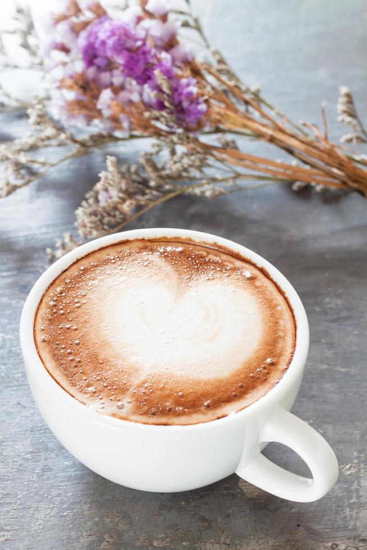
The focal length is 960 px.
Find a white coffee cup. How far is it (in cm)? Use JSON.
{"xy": [186, 441], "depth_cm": 31.5}
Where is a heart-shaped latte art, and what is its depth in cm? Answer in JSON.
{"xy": [179, 321], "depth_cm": 35.4}
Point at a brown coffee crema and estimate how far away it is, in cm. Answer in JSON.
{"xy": [164, 331], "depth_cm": 35.0}
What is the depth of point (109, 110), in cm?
48.1
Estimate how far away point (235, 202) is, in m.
0.50
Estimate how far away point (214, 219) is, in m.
0.49
